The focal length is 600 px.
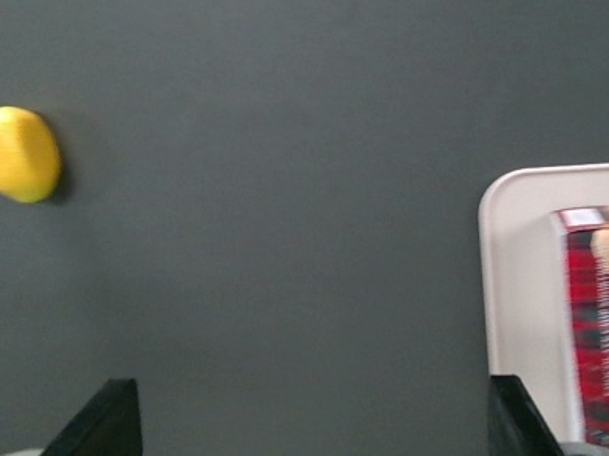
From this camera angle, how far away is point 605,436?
374 mm

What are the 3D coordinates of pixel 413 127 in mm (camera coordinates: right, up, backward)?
(81, 75, -435)

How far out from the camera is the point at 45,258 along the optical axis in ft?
1.813

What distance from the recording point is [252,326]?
0.508 m

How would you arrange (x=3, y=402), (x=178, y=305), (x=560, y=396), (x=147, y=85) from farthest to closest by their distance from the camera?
(x=3, y=402)
(x=178, y=305)
(x=147, y=85)
(x=560, y=396)

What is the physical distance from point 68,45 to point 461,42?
0.319 metres

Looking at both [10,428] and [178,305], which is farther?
[10,428]

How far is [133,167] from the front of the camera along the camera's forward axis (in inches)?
19.99

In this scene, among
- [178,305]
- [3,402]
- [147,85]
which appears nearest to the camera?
[147,85]

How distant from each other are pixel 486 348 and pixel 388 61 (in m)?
0.230

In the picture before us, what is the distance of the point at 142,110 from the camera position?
0.494 metres

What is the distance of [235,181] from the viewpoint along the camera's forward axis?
48.5 centimetres

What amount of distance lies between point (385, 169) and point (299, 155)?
0.068 m

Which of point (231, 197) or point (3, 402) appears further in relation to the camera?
point (3, 402)

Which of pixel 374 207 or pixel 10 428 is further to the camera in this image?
pixel 10 428

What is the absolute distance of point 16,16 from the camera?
0.509m

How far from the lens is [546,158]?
0.413 metres

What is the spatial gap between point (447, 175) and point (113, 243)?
288 mm

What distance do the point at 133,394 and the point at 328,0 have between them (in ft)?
1.160

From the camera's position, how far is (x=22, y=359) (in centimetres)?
58.3

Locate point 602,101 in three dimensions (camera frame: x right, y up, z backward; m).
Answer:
(0.206, 0.088, -0.394)

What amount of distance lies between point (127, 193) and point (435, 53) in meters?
0.277

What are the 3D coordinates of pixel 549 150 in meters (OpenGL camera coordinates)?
(0.175, 0.055, -0.411)
